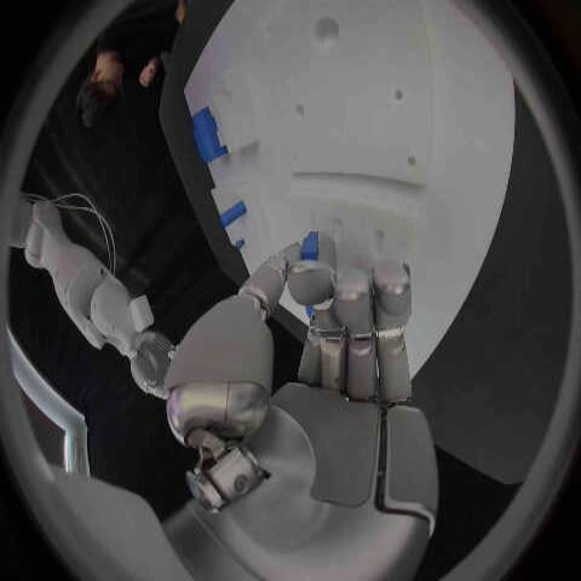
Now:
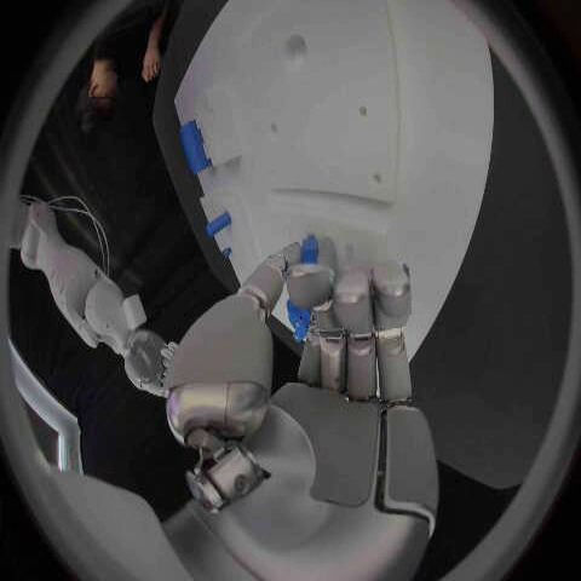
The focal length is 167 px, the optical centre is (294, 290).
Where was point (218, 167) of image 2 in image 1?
[233, 155]
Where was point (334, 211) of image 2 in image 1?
[363, 196]
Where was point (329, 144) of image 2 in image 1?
[360, 126]
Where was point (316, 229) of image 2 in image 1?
[342, 215]
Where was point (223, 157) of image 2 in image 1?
[239, 144]
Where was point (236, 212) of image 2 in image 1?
[252, 201]
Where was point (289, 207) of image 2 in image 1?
[313, 193]
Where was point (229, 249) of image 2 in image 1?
[242, 242]
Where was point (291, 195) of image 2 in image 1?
[315, 180]
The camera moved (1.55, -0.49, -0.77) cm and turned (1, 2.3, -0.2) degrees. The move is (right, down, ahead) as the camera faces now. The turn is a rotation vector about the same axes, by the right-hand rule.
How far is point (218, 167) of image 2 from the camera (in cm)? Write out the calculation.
In image 1: (233, 155)
Lens distortion: too large to triangulate
Estimated depth ≈ 18.7 cm
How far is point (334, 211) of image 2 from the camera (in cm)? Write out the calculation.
In image 1: (363, 196)
Lens distortion: too large to triangulate
Estimated depth ≈ 11.8 cm
